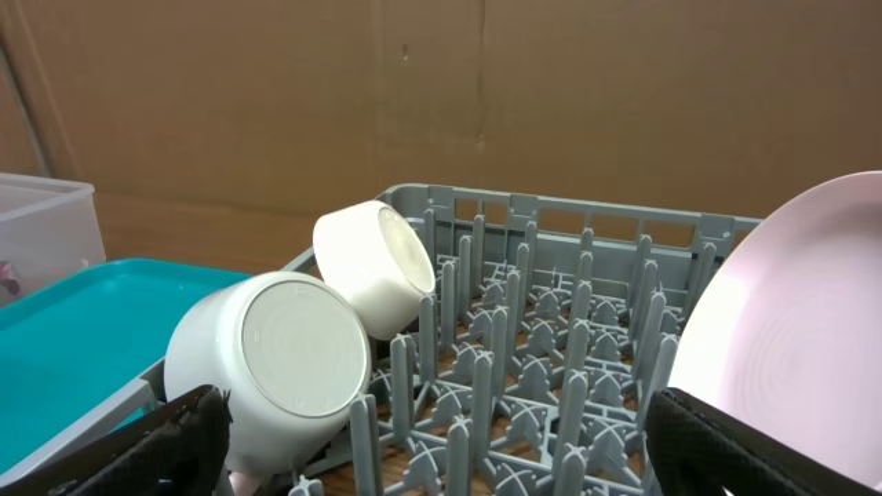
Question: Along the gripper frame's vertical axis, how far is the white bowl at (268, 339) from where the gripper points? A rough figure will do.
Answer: Down 3 inches.

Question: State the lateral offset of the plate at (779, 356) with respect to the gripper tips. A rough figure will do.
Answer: Right 7 inches.

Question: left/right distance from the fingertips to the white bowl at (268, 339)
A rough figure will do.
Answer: Left 4 inches.

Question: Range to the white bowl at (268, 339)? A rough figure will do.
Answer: 9 inches.

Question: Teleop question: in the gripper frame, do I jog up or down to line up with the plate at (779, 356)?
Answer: Down.

